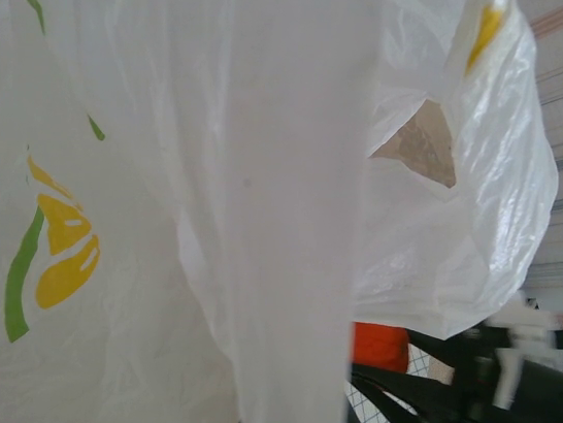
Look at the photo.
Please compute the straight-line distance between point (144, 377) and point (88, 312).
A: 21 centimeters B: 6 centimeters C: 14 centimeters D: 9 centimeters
B
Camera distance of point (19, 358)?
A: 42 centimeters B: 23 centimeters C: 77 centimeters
B
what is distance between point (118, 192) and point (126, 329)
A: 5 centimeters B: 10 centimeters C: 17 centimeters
B
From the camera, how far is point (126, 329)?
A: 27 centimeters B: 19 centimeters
A
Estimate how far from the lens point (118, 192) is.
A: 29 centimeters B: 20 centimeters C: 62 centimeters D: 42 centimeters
A
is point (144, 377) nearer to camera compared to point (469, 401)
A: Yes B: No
B
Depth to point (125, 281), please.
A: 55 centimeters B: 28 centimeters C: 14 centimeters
B
